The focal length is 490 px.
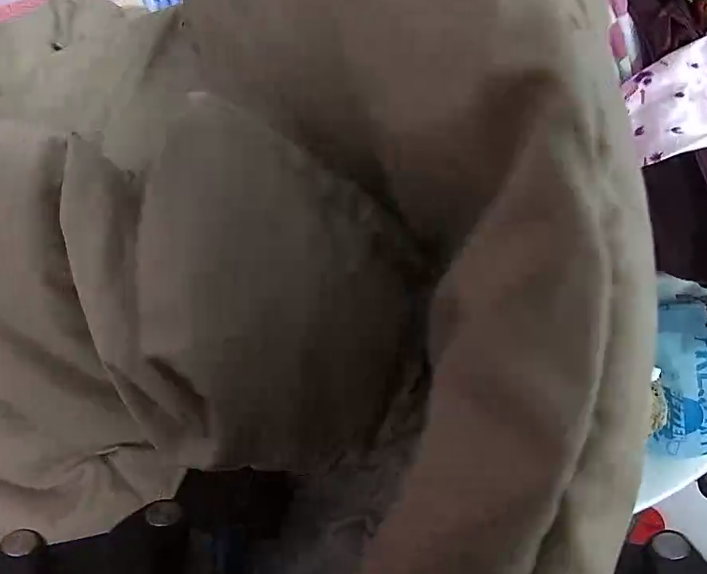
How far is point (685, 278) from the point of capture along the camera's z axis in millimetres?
539

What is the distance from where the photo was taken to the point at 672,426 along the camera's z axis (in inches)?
32.22

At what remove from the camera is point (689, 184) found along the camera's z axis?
1.675ft

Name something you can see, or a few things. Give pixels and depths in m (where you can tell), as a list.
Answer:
- beige puffer jacket (361, 165)
- blue printed bag (702, 396): 0.759 m

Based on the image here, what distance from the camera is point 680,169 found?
51.4 cm

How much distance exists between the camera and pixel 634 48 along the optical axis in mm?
541

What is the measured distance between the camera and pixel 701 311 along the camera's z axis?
76.9 cm

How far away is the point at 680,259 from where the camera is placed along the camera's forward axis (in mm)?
540
